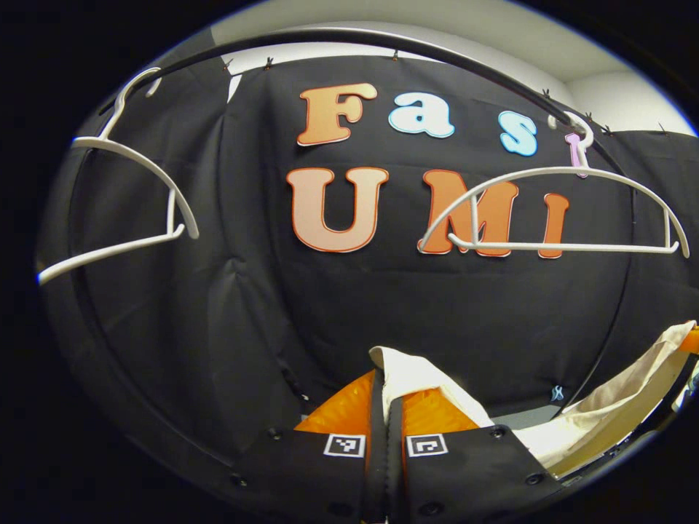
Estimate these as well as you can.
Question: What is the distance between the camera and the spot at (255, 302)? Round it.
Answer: About 0.81 m

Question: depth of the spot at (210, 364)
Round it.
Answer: About 0.58 m

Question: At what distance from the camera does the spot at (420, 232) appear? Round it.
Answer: About 0.69 m

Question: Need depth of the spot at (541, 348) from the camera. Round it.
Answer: About 0.69 m

